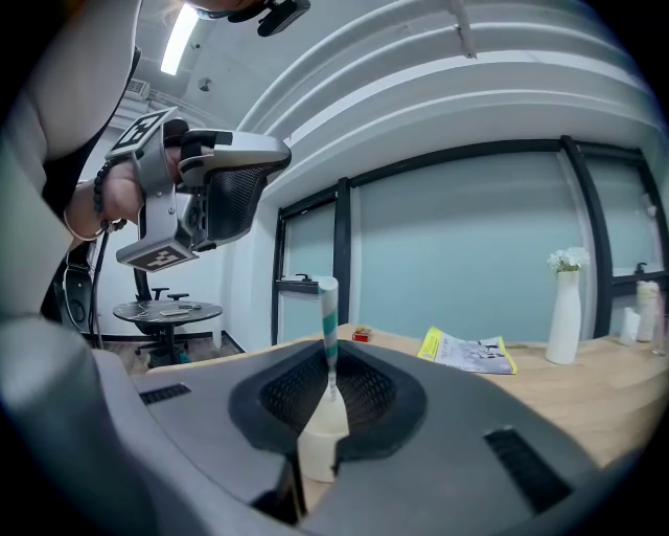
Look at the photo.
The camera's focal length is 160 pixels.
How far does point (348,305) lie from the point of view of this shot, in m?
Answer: 1.08 m
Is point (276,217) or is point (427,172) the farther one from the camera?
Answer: Point (276,217)
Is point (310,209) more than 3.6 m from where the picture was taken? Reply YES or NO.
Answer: NO
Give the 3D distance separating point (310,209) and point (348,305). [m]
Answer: 0.94 m
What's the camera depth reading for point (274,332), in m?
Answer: 1.58 m
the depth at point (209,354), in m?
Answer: 1.50 m
